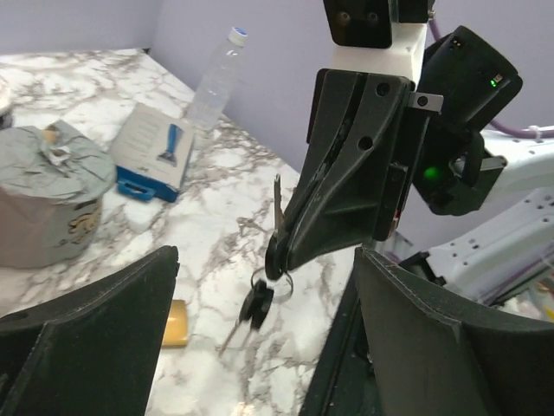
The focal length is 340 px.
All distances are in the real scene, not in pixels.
Work out how far the spot at (398, 390) is from the spot at (492, 250). Answer: approximately 0.436 meters
Tell me the distance from the viewpoint to the spot at (492, 250). Answer: approximately 0.451 meters
Could you estimate how far the spot at (398, 390) is from the camera? Answer: approximately 0.096 meters
